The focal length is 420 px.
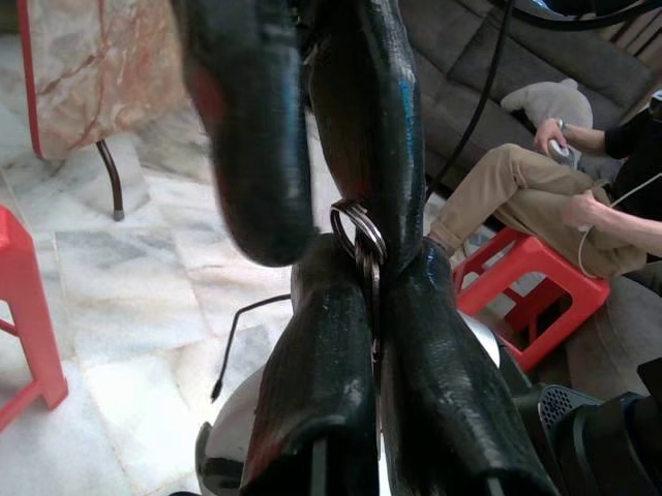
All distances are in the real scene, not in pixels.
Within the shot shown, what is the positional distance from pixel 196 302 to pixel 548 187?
0.983 m

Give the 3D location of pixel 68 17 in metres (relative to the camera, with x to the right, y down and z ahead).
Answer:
(-0.424, -0.361, 0.637)

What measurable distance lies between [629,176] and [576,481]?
1117 millimetres

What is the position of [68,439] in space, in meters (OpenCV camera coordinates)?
(-0.474, 0.331, 0.713)

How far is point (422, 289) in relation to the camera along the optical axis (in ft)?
0.230

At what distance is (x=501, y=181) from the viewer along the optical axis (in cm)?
118.6

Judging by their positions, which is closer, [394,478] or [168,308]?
[394,478]

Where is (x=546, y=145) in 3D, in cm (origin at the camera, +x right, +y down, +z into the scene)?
(63.5, -32.2, 128.8)

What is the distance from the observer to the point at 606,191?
3.677 feet

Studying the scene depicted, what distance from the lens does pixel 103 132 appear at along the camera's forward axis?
2.687 ft

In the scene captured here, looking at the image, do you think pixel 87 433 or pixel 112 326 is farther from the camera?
pixel 112 326

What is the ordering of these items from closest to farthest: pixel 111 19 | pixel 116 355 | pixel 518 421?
pixel 518 421, pixel 111 19, pixel 116 355

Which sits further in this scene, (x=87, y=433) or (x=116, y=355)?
(x=116, y=355)

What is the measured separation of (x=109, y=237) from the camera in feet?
3.269

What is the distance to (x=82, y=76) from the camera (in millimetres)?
708

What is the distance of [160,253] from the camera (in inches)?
40.50

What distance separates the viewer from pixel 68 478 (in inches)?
26.75

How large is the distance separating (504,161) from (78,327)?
1.122 metres

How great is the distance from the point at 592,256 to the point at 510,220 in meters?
0.234

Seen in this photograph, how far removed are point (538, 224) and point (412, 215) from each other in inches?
48.36

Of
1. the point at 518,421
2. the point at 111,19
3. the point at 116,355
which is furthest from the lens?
the point at 116,355

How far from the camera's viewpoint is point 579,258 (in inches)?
44.86

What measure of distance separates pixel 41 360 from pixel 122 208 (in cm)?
54.4
